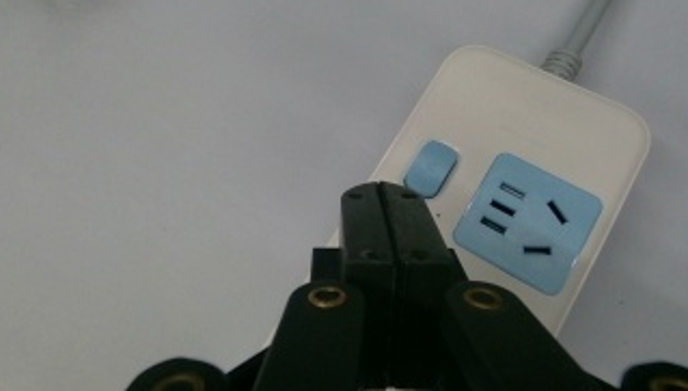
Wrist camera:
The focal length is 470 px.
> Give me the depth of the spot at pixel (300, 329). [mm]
Maybe 66 mm.
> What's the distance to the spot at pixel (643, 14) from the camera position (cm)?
Maybe 18.9 cm.
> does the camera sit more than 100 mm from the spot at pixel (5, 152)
yes
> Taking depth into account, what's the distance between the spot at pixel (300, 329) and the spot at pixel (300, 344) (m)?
0.003 m
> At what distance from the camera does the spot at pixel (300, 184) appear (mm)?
It's 182 mm away.
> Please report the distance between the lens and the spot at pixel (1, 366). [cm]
Roughly 17.4 cm from the viewpoint.
